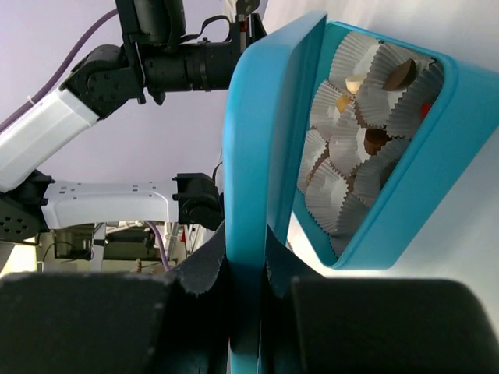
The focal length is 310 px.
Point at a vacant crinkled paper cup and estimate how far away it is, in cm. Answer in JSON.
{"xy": [371, 177], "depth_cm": 26.0}
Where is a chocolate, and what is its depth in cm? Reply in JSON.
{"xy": [404, 73], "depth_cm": 24.1}
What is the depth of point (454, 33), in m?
0.236
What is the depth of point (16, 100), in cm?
65.1
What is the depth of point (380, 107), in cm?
26.4
